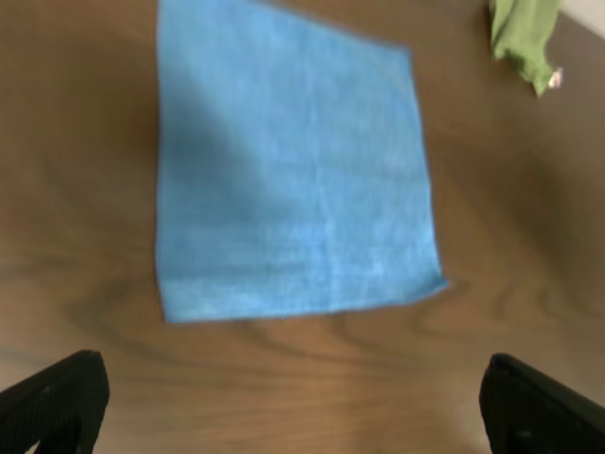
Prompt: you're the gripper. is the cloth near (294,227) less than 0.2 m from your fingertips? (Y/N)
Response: N

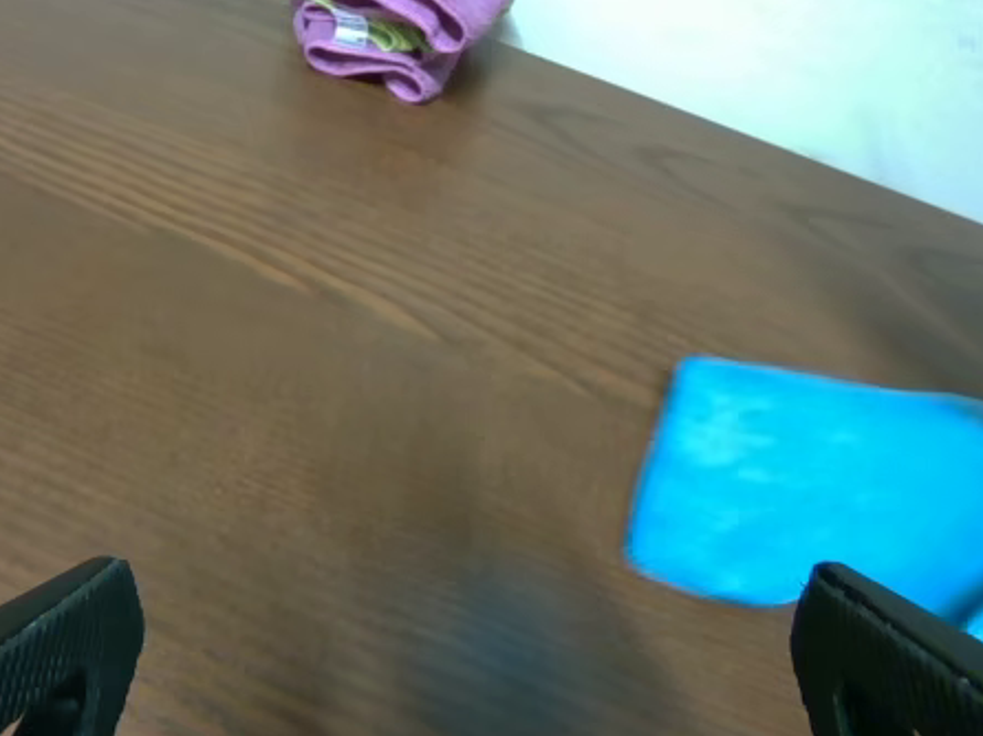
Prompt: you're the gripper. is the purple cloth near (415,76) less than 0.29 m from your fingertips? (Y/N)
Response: N

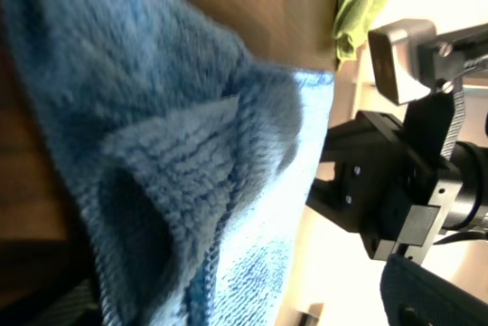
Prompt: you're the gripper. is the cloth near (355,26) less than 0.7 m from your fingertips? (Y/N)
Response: Y

